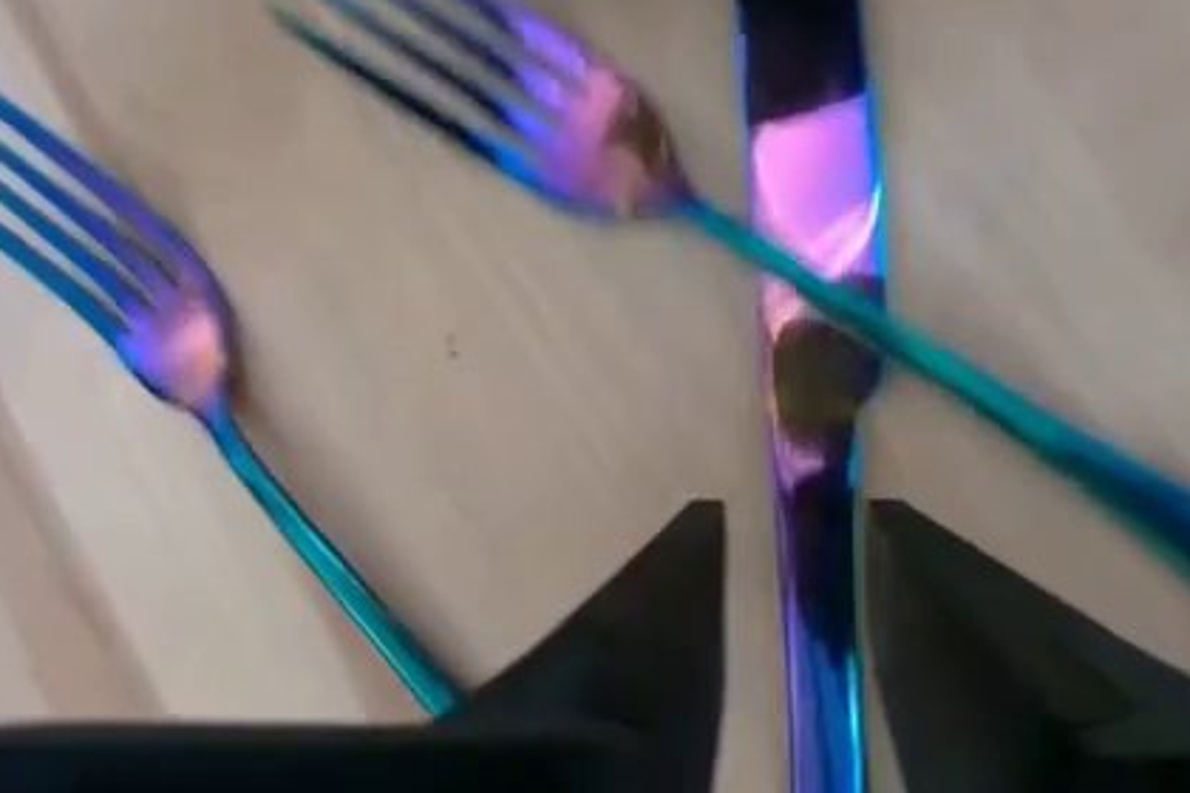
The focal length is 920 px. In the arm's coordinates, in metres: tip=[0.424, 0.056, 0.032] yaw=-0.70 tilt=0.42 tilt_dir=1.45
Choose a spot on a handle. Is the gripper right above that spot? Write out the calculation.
Handle: at (811, 618)
Where the gripper would land: (831, 487)
Error right in the image ≈ -0.004 m
Error up in the image ≈ -0.020 m
Image right, in the arm's axes = (cos(yaw), sin(yaw)) = (cos(-0.70), sin(-0.70)) = (0.765, -0.644)
Image up, in the arm's axes = (-sin(yaw), cos(yaw)) = (0.644, 0.765)
Move = error right * image right + error up * image up = -0.004 * (0.765, -0.644) + (-0.020) * (0.644, 0.765) = (-0.016, -0.013) m
Goal = tip + move = (0.424, 0.056) + (-0.016, -0.013) = (0.408, 0.043) m
Distance to move = sqrt((-0.016)^2 + (-0.013)^2) = 0.021 m
Lined up (within 0.02 m)? 0.021 >= 0.02, so no
